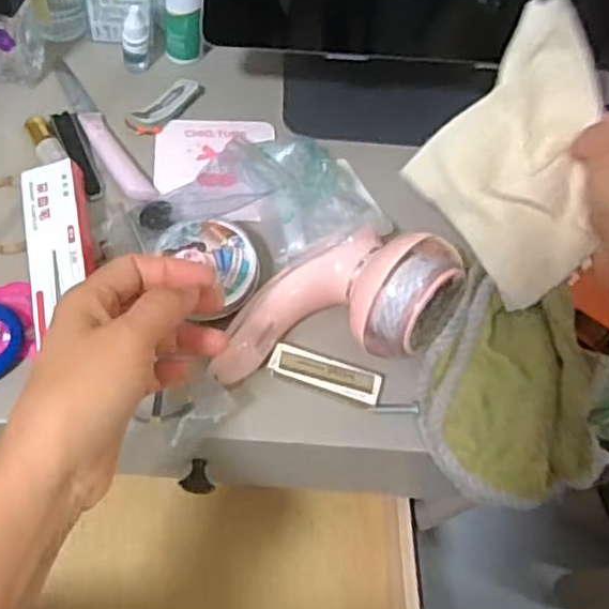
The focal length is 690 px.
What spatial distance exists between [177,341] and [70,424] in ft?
0.335

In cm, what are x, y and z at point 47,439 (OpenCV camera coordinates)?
(-9.6, 5.0, 23.9)

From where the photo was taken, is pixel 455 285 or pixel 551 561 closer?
pixel 455 285

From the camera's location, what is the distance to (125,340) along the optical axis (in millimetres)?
262

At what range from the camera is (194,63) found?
53.7cm

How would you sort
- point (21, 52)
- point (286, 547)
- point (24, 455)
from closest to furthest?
point (24, 455)
point (21, 52)
point (286, 547)

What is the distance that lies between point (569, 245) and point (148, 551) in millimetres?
441

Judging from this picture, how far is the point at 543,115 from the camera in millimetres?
435

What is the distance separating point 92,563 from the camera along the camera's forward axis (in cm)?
61.0

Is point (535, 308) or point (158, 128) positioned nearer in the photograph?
point (535, 308)

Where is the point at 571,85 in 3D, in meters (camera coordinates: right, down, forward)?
(0.143, -0.126, 0.431)

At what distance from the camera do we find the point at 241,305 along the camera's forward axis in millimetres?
421

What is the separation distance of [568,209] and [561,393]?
0.355ft

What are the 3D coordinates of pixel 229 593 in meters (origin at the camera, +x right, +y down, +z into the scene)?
(-0.075, 0.264, 0.633)

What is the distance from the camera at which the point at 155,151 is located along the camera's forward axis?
494 mm

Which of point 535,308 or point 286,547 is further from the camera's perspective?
point 286,547

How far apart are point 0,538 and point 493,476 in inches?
11.25

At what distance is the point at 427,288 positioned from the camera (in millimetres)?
407

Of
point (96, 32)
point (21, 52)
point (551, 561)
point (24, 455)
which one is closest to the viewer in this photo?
point (24, 455)

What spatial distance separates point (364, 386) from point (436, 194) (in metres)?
0.133

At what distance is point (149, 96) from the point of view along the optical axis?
52.3 cm

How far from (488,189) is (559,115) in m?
0.055

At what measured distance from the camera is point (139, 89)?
52.5cm
